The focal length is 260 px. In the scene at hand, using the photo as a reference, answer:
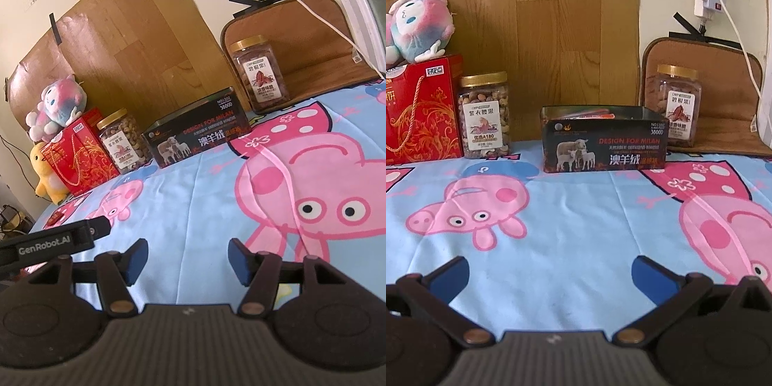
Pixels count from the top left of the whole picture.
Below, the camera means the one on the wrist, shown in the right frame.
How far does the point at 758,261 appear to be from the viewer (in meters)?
0.235

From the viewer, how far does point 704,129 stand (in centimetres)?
57.4

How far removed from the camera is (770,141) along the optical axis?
0.569 m

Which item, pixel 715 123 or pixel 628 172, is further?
pixel 715 123

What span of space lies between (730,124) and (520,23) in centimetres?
56.0

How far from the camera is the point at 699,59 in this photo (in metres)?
0.499

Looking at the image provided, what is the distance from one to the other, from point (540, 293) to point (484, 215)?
0.443ft

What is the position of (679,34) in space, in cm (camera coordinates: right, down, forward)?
(23.9, -35.8, 48.0)

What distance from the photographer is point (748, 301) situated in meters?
0.079

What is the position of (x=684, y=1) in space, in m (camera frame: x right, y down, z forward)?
(0.256, -0.435, 0.438)

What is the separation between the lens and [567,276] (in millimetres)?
226

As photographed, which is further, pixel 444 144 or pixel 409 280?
pixel 444 144

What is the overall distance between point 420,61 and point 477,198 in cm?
27.6

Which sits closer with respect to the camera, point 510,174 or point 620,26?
point 510,174

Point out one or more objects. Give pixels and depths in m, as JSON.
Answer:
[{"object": "dark tin box", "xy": [602, 143], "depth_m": 0.377}]

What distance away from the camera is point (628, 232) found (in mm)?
277

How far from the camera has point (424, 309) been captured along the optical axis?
6.2 centimetres

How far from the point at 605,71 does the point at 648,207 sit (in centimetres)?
35.2
